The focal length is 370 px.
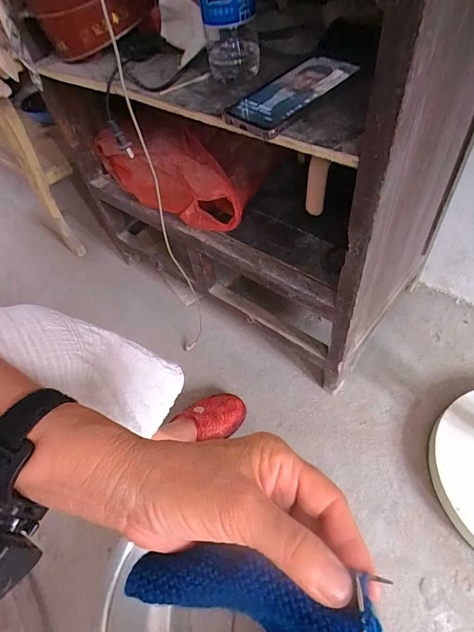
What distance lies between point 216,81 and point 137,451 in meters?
0.466

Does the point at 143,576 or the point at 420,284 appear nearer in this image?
the point at 143,576

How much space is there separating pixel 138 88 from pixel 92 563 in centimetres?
71.6

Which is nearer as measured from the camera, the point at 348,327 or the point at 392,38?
the point at 392,38

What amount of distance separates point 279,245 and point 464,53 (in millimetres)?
325

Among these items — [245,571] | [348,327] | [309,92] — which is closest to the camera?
[245,571]

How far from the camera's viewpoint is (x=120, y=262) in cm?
101.7

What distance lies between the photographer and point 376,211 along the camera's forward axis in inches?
14.54

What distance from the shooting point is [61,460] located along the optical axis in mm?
193

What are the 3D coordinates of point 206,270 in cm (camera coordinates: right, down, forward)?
(-6.0, -8.9, 72.5)

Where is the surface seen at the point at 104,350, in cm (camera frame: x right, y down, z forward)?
(-12.9, 3.4, 36.0)

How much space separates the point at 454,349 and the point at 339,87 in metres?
0.588

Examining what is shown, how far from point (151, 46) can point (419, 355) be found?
72.2cm

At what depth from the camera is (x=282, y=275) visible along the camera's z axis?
566mm

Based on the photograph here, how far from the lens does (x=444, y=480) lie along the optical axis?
0.586 meters

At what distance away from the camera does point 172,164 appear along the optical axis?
599mm

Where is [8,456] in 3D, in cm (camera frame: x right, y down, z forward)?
(-12.0, 7.4, 19.4)

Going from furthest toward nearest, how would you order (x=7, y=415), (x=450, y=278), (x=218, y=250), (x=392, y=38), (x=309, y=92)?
(x=450, y=278) → (x=218, y=250) → (x=309, y=92) → (x=392, y=38) → (x=7, y=415)

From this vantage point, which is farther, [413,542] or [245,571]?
[413,542]

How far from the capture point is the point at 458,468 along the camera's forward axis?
1.944ft

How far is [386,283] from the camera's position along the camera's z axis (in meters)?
0.626

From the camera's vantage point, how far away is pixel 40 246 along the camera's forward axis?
1.116 m

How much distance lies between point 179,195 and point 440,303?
2.045ft
